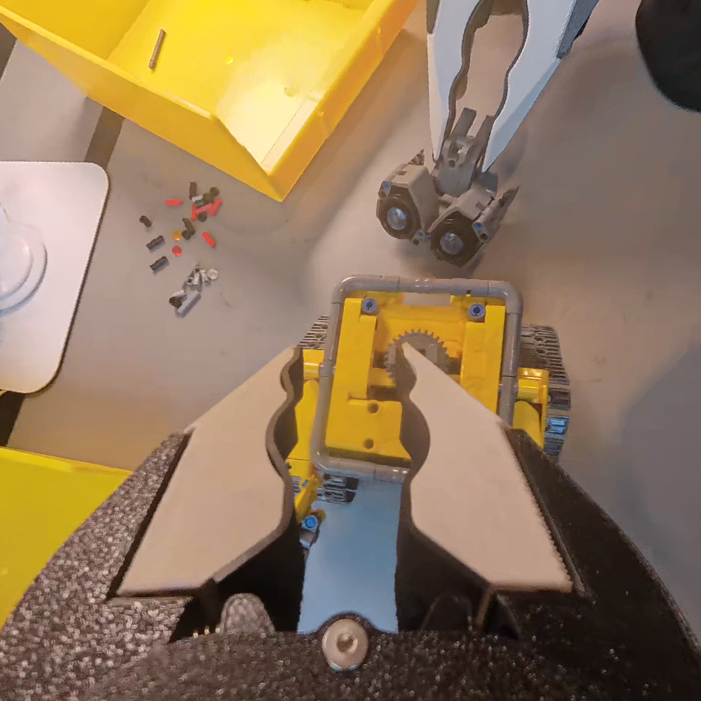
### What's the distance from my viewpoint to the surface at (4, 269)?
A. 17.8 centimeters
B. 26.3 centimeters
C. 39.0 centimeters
C

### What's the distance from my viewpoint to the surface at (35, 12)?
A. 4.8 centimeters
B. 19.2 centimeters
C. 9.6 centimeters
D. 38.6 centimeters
D

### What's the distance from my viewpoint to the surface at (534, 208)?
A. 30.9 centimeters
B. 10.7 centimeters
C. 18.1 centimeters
A

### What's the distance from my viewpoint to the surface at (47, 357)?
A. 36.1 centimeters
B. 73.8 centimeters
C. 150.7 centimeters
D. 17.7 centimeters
A

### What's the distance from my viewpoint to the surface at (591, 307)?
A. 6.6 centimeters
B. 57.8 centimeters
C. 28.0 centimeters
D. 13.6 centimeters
C

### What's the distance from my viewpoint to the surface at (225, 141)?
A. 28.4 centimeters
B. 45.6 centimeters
A

